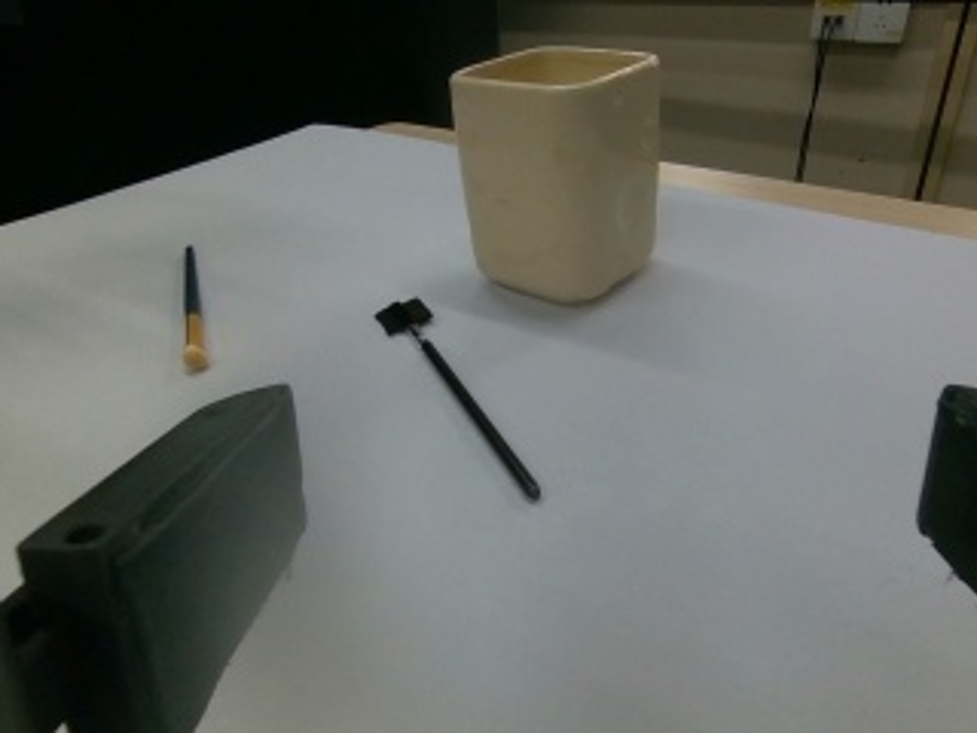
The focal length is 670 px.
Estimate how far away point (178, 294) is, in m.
0.387
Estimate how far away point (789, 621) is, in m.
0.189
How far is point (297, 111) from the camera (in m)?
1.108
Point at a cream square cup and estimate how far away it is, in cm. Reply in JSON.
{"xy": [554, 105], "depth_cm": 28.2}
